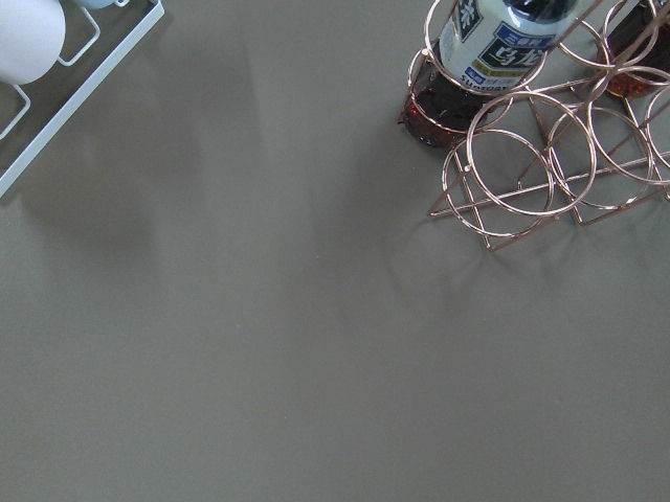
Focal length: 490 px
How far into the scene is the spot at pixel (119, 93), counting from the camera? Approximately 42.9 cm
